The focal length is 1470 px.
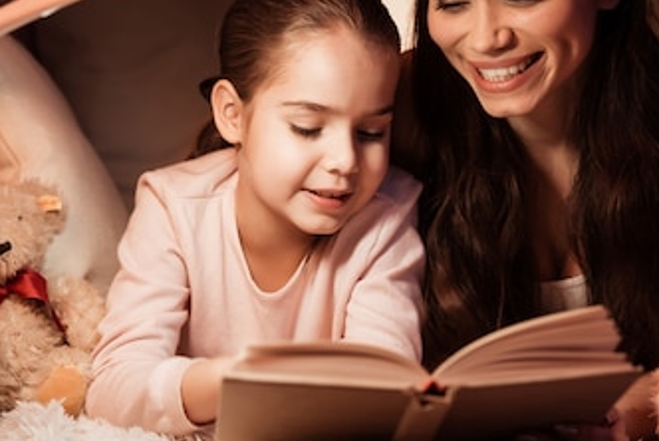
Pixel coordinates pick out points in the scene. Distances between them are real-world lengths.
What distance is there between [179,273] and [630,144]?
56 cm

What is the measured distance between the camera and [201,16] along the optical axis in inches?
95.0

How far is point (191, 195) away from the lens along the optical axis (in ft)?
5.71

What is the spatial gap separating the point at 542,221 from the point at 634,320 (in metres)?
0.19

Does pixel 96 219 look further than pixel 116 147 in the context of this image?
No

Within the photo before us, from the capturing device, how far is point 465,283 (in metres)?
1.80

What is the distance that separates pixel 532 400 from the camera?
1218mm

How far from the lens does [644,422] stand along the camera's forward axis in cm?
163

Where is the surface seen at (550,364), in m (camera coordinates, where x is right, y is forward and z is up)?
(0.18, 1.20, -0.12)

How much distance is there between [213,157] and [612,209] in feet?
1.61

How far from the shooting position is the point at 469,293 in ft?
5.89

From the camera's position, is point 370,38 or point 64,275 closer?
point 370,38

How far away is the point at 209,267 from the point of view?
1.72m

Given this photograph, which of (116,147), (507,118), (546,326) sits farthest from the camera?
(116,147)

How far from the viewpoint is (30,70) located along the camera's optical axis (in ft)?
6.86

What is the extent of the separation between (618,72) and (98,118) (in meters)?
0.90

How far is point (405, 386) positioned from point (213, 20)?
4.54ft

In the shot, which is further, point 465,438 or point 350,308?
point 350,308

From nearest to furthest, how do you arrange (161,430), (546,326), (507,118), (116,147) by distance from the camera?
1. (546,326)
2. (161,430)
3. (507,118)
4. (116,147)

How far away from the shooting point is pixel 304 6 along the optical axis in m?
1.61

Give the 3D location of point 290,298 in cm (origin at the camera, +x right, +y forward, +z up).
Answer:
(-5, 172, -9)

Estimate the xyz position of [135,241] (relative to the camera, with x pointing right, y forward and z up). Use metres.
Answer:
(-0.23, 1.73, -0.02)

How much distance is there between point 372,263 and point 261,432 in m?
0.51
